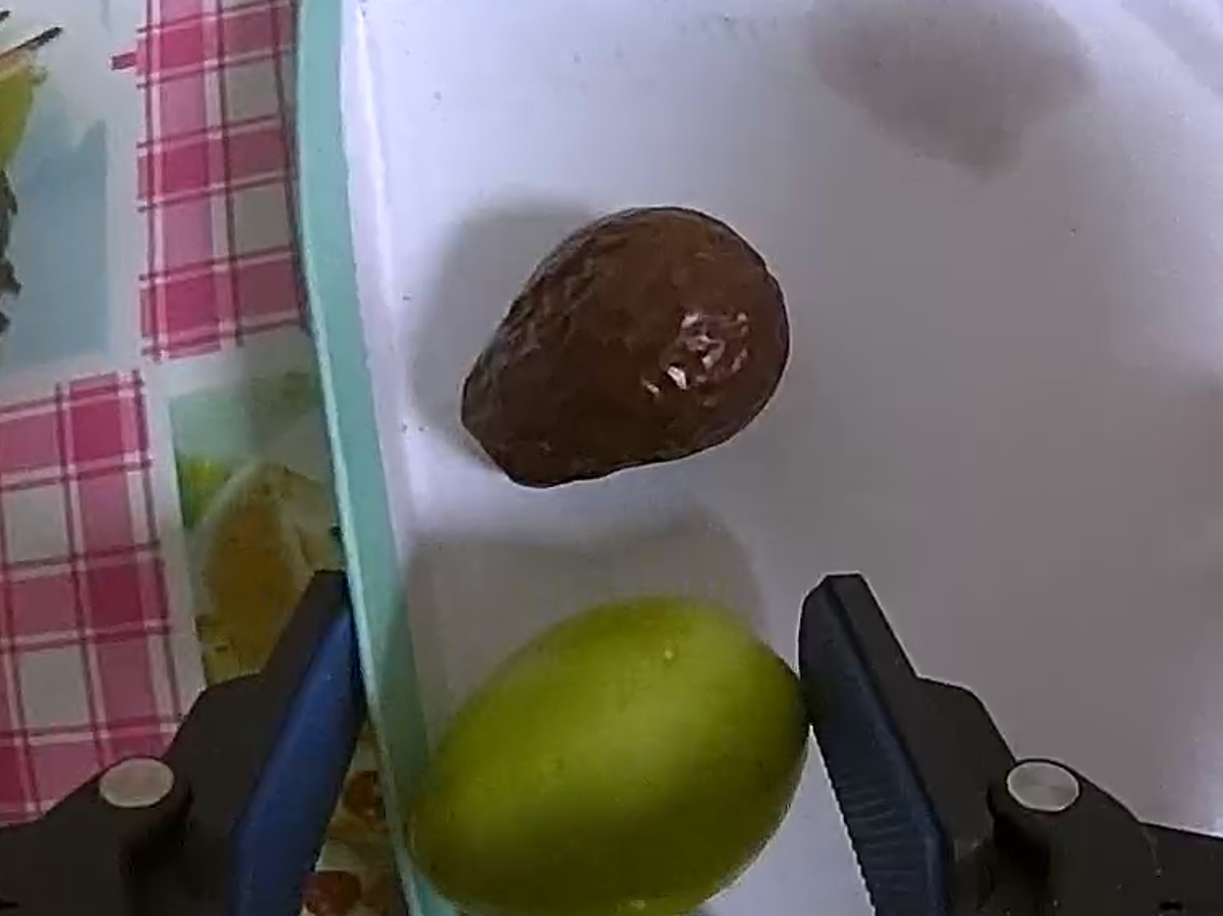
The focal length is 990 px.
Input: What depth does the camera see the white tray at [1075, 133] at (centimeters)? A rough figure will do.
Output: 17 cm
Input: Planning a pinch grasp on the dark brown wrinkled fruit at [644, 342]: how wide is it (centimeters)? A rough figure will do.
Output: 4 cm
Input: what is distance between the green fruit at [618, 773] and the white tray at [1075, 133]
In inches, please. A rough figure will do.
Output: 6 in
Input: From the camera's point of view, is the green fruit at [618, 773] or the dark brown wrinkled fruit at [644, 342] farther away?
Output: The dark brown wrinkled fruit
